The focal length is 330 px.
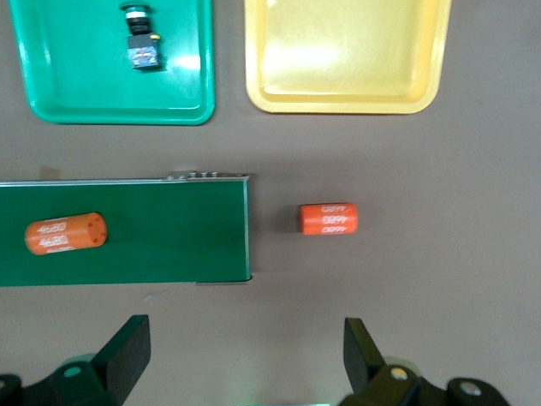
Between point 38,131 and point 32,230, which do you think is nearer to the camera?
point 32,230

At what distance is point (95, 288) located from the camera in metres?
0.56

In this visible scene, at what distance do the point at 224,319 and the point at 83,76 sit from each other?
1.443 ft

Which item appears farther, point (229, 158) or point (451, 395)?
point (229, 158)

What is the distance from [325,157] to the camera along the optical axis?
1.661ft

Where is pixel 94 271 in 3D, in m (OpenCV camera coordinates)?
(-0.253, 0.099, 0.473)

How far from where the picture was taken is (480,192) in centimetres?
52.7

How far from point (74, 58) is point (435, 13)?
49.5 cm

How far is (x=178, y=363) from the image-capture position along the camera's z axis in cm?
60.7

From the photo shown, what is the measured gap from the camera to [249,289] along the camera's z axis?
0.57m

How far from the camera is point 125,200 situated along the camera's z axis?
446 millimetres

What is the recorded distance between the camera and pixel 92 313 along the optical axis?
573mm

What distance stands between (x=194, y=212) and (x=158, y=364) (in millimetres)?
338

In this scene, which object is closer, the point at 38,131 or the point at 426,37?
the point at 426,37

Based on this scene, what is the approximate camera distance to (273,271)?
55.8 centimetres

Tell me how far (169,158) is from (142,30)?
0.17 metres

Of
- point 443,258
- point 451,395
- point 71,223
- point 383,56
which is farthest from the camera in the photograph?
point 443,258

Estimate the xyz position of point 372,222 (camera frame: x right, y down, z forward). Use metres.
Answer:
(0.167, 0.031, 0.538)

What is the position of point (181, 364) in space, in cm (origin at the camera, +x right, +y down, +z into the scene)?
(-16.4, 29.9, 60.8)

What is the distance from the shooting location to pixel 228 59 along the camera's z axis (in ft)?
1.52

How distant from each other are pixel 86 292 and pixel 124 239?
180 mm

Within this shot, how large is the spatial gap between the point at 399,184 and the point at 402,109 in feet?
0.39

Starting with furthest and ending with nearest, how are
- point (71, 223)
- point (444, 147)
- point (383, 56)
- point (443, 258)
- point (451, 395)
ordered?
point (443, 258)
point (444, 147)
point (383, 56)
point (71, 223)
point (451, 395)
